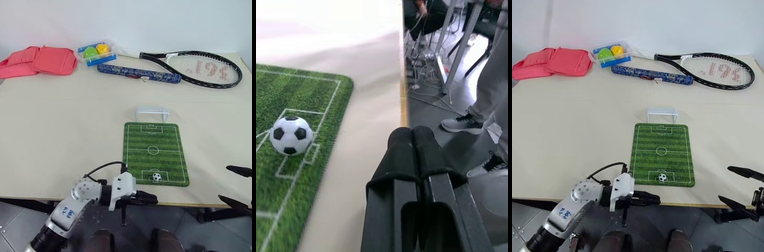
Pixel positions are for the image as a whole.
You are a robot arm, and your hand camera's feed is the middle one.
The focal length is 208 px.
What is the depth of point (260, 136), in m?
0.138
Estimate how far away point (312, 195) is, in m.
0.111
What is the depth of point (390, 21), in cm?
37.7
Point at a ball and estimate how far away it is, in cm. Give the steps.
Location: (290, 135)
Opposite edges: (282, 118), (300, 153)
Size in pixels = √((300 − 282)² + (153 − 118)²) = 39 px
True size ≈ 2.4 cm
Depth = focal length × true size / size in pixels = 208 × 2.4 / 39 = 12.8 cm
